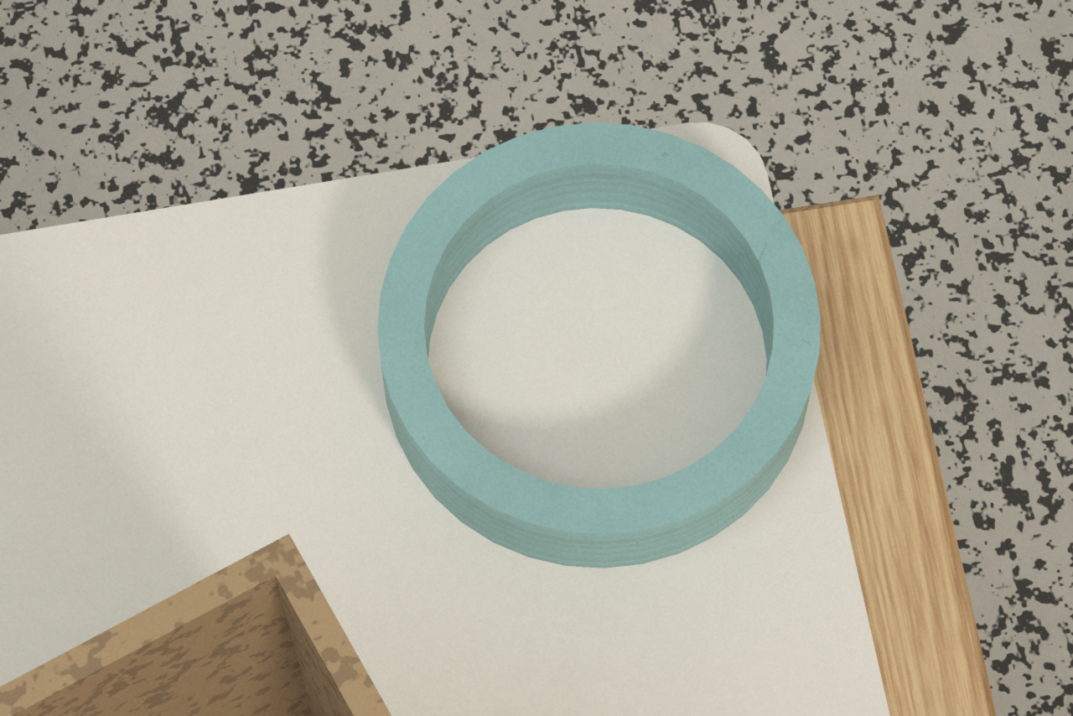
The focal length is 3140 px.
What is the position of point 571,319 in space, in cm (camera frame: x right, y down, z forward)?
(0.8, -0.9, 70.7)

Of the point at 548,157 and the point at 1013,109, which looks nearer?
the point at 548,157

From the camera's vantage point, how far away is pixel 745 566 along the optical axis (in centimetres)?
68.6

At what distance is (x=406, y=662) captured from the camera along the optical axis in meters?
0.68

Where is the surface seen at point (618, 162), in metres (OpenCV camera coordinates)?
(0.018, -0.043, 0.695)

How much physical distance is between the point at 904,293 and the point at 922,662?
1031 millimetres

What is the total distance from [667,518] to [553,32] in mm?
1112

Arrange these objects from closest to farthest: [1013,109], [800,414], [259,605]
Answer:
[259,605]
[800,414]
[1013,109]

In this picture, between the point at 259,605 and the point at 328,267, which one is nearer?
the point at 259,605

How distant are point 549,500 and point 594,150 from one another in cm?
8.2

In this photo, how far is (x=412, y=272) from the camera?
0.69m

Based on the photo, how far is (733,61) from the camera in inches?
68.85

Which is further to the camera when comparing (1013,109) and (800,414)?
(1013,109)

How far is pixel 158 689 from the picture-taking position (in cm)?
52.7

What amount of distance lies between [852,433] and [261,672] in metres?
0.19

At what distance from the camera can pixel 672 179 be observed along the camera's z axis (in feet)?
2.27

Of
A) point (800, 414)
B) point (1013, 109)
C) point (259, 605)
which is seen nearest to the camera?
point (259, 605)

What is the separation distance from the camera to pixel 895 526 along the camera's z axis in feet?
2.26

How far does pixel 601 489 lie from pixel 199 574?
92 millimetres

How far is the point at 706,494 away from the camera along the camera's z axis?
0.67 m

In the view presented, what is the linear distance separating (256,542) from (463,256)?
7.9 centimetres

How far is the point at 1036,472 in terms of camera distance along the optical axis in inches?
65.38

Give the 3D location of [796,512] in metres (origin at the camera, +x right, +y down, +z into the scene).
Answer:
(0.057, 0.034, 0.691)
